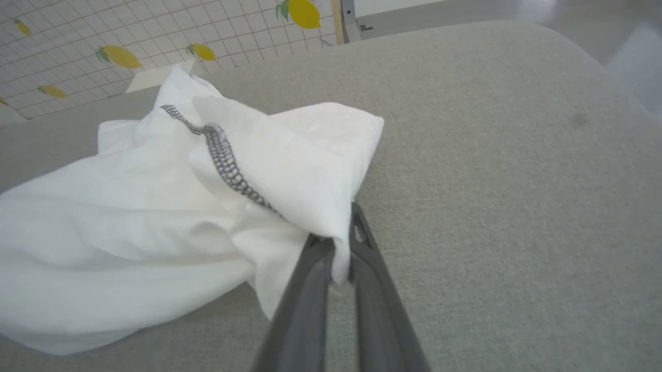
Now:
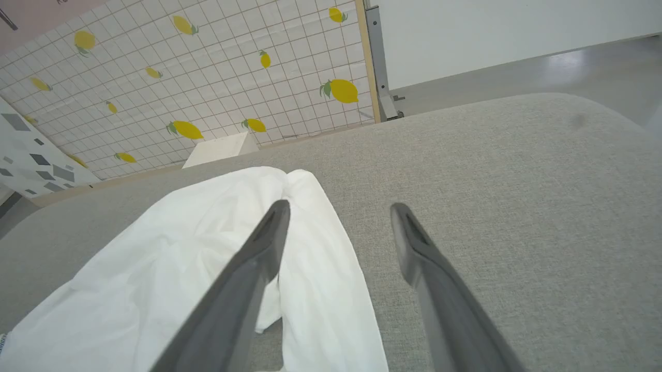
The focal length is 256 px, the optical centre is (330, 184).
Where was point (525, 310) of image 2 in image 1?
[460, 228]
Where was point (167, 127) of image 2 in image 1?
[97, 53]
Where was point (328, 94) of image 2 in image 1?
[285, 16]
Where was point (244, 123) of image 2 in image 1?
[189, 49]
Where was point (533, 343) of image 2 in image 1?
[465, 257]
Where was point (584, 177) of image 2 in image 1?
[534, 105]
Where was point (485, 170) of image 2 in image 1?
[440, 95]
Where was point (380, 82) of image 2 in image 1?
[346, 7]
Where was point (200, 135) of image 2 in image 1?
[139, 64]
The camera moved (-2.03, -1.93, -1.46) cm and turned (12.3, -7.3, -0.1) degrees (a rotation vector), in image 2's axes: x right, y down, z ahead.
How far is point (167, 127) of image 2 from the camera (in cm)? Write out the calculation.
Match in image 1: (97, 53)
Lens distortion: too large to triangulate
Depth by eye ≈ 92.5 cm
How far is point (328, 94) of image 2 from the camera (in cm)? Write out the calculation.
Match in image 1: (285, 16)
Lens distortion: small
Corrected for the turn = (285, 16) rotated by (-12.3, 7.3, 0.1) degrees = (321, 87)
Shift in x = 321 - 328 = -7 px, too small to triangulate
Depth by eye ≈ 82.6 cm
